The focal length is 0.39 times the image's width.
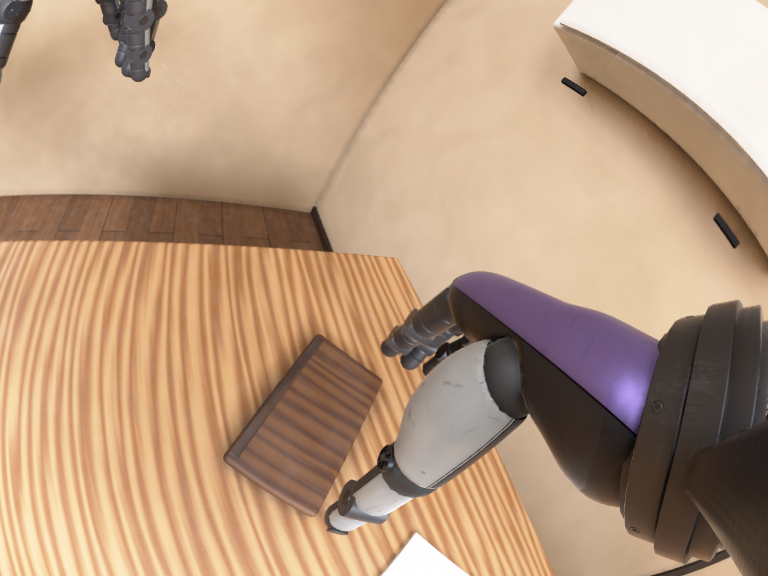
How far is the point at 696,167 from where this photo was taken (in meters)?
0.415

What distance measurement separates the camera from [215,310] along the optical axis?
383 millimetres

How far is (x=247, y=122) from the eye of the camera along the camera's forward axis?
1257mm

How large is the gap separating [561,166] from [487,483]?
2.849ft

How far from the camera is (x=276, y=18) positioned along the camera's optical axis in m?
0.866

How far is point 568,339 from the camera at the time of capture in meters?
0.092

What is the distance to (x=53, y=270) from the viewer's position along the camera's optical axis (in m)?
0.238

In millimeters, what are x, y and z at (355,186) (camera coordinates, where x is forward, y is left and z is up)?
(1590, 160, 569)

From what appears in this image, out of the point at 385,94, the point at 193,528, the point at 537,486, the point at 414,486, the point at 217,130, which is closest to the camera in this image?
the point at 414,486

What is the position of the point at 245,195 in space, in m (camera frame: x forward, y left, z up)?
(1.630, 0.853, 0.570)

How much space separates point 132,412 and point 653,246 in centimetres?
108.0

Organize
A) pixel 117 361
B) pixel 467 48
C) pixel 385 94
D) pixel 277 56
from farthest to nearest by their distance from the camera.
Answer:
pixel 385 94 > pixel 277 56 > pixel 467 48 > pixel 117 361

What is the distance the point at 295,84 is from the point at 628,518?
65.57 inches

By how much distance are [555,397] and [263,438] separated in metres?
0.325

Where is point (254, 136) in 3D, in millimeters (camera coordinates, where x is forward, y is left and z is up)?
(1343, 695, 813)

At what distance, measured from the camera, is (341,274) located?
0.578 m

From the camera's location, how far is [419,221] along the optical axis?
1.219 meters

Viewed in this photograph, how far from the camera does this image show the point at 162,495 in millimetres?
200

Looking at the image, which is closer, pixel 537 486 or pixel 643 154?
pixel 643 154

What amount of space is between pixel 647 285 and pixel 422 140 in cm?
104.5

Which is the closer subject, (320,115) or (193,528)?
(193,528)

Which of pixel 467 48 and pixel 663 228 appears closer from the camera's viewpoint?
pixel 663 228

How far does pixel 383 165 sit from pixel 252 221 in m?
0.846
